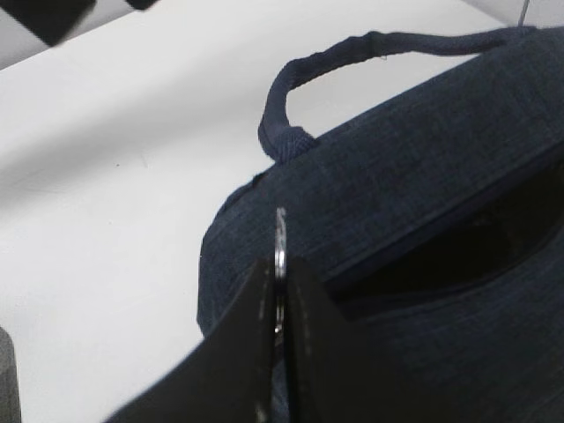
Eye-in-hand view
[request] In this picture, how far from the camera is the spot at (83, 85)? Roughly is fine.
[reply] 57 centimetres
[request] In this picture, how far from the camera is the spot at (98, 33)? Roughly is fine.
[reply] 65 centimetres
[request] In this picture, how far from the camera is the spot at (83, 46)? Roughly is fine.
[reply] 64 centimetres
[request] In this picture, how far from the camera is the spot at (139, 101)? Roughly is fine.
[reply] 53 centimetres
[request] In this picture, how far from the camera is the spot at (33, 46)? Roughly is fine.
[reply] 62 centimetres
